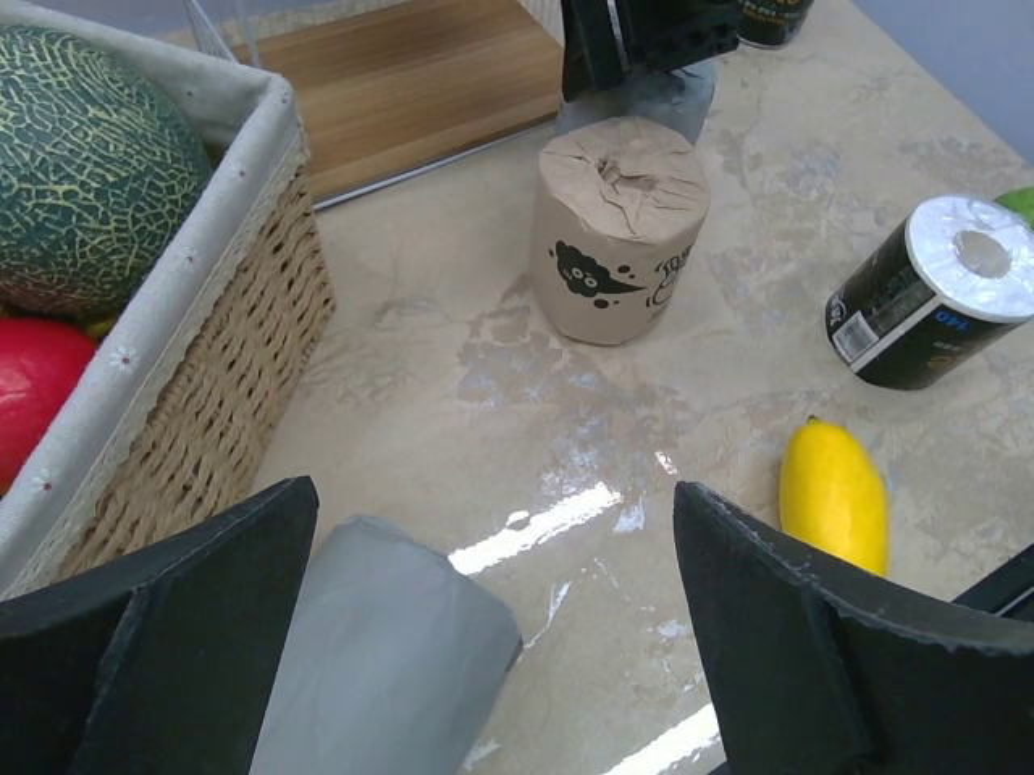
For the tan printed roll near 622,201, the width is 4.0 in.
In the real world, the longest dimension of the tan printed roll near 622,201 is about 5.8 in.
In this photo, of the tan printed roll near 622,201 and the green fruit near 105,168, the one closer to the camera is the green fruit.
